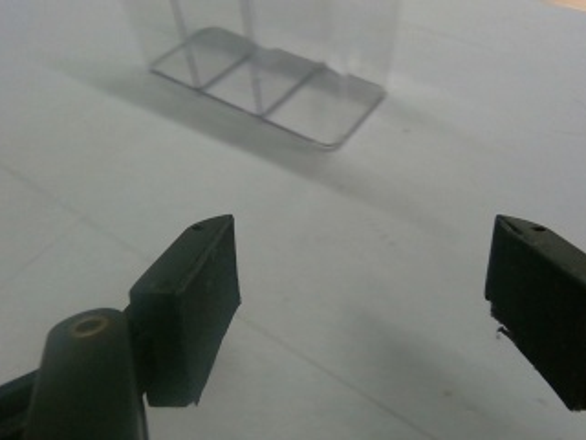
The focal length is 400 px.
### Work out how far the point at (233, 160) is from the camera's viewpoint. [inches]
7.4 in, roughly.

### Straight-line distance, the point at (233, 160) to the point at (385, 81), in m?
That's roughly 0.098 m.

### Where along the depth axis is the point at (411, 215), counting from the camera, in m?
Its depth is about 0.163 m.

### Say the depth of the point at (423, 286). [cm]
I'd say 14.4 cm.

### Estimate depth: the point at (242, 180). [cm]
It's roughly 18.0 cm from the lens.

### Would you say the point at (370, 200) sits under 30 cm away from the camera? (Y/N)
Y

